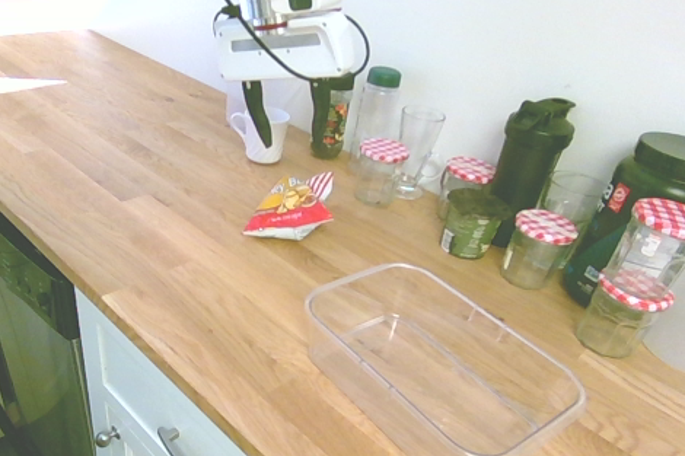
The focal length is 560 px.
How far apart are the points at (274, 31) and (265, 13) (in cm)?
3.4
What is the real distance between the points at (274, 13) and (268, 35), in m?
0.046
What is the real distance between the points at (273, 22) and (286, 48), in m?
0.036
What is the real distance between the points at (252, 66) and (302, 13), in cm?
10.9
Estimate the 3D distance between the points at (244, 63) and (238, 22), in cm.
5.1
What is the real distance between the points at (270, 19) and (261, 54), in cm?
5.3
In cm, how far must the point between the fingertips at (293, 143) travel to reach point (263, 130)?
5.0
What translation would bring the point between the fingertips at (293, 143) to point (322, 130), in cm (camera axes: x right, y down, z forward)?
3.9, -0.8, -3.7
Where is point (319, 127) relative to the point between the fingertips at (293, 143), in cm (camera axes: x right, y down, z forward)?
3.4, -0.9, -4.8
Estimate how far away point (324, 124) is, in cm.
78.6
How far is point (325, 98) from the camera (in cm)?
76.5
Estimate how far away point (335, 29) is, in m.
0.684
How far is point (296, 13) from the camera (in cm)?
70.1
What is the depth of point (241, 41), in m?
0.769
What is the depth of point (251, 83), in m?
0.800
